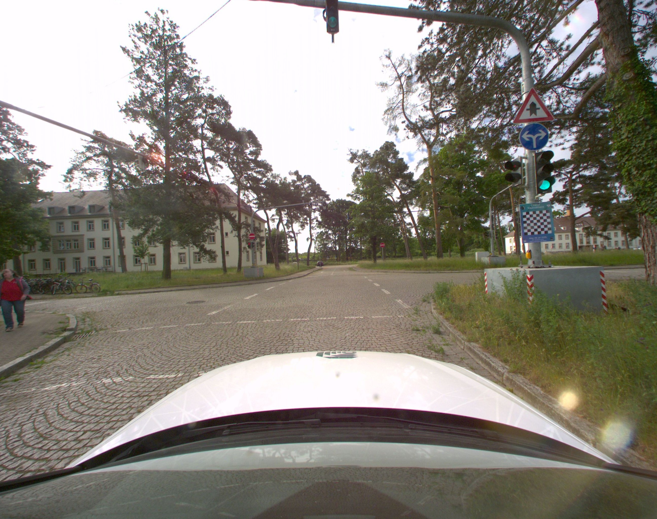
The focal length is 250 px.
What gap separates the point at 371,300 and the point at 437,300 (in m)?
2.96

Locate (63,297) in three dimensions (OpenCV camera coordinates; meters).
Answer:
(-16.79, 2.45, 15.30)

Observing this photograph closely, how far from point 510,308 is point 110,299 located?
57.3ft

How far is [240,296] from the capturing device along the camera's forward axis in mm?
11428

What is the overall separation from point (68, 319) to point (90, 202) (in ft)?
206

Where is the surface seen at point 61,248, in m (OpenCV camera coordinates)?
(-52.46, -1.85, 47.42)

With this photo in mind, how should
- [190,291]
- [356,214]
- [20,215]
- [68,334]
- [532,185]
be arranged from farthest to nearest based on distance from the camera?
[356,214]
[20,215]
[190,291]
[68,334]
[532,185]

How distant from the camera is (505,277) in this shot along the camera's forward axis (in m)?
5.33

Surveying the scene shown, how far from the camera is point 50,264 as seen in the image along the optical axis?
47428 mm

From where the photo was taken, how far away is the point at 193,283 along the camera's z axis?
19348mm

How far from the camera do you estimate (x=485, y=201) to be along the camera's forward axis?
34.9 m

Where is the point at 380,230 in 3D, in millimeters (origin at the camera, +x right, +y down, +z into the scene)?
(6360, -3585, 32687)

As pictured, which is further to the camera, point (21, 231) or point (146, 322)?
point (21, 231)

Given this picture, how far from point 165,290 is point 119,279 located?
8803 millimetres

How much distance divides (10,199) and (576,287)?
115ft

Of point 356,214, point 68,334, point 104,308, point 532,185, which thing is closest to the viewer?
point 532,185

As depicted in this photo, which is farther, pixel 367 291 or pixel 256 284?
pixel 256 284

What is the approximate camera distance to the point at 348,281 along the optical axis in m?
16.6

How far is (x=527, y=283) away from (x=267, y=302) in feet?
26.6

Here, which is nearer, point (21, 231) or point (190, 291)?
point (190, 291)

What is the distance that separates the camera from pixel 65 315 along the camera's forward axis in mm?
8823

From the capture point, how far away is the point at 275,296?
10897mm

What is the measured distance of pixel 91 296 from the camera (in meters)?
15.2
